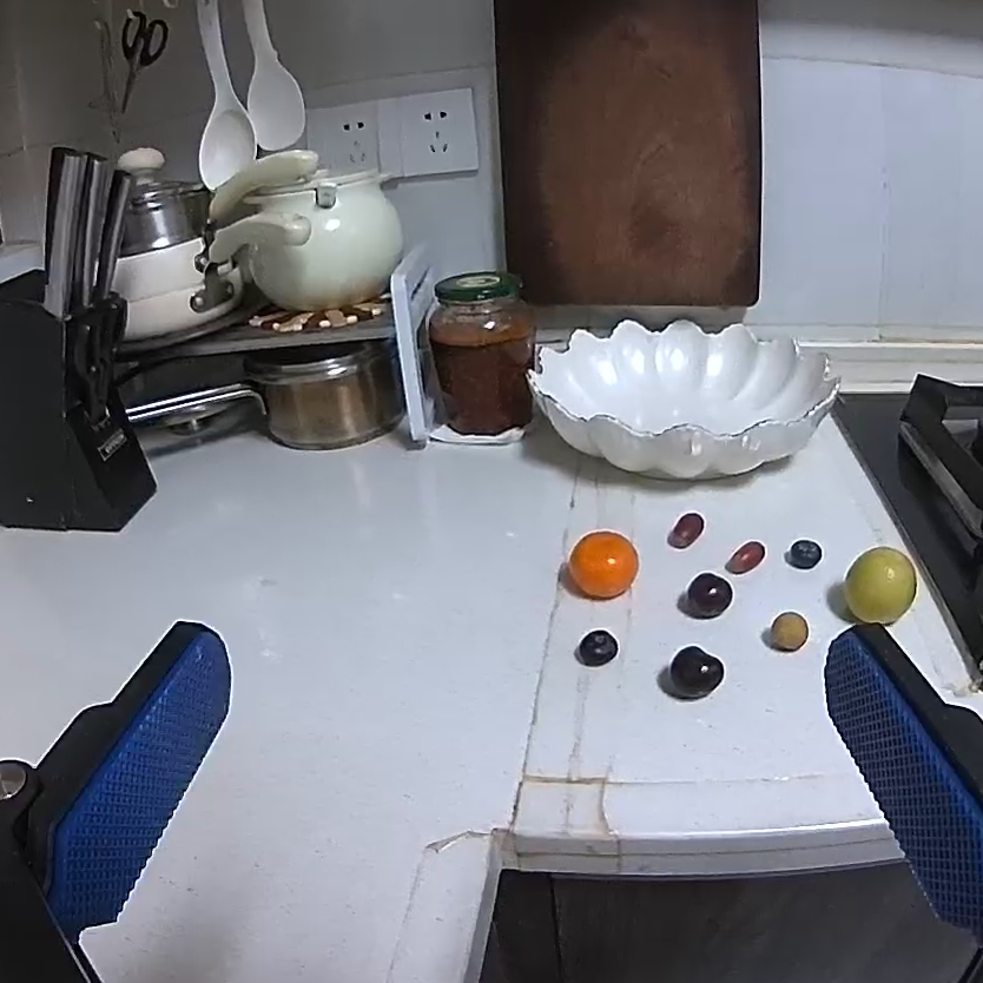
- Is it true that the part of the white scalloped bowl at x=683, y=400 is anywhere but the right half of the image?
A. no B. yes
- A
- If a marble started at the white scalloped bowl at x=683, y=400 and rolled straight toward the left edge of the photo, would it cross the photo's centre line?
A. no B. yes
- B
